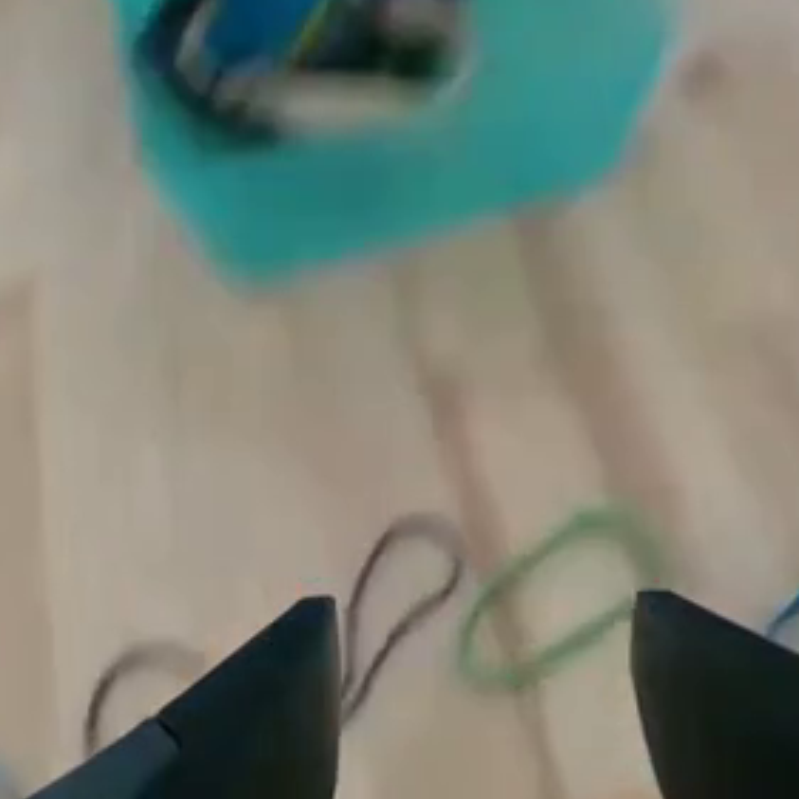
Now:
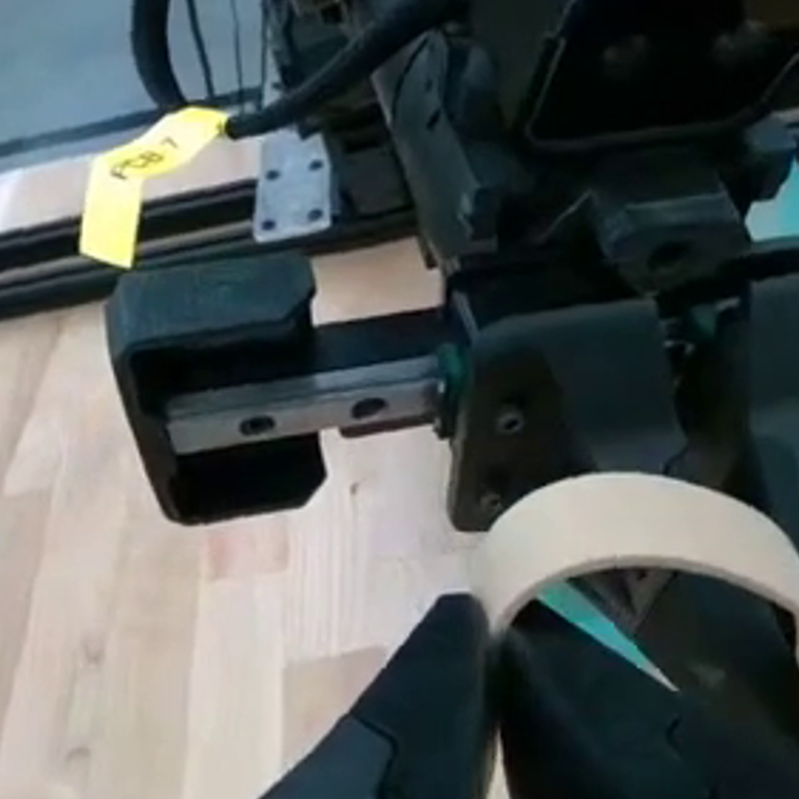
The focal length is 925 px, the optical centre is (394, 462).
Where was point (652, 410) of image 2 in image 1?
moved
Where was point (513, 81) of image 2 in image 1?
out of view
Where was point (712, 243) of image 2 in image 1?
moved
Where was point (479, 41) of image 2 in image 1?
out of view
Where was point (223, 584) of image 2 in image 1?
out of view
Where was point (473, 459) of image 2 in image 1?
moved
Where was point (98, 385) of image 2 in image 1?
out of view
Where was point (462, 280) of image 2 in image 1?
moved
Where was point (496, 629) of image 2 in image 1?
on the gripper
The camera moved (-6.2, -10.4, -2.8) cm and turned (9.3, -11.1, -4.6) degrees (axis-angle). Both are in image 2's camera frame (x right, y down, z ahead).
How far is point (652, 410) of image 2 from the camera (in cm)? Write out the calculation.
Match in image 1: it moved, so can't triangulate
Estimated depth ≈ 14.8 cm
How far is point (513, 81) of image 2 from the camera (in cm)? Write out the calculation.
Match in image 1: out of view, so can't triangulate
Estimated depth ≈ 15.3 cm
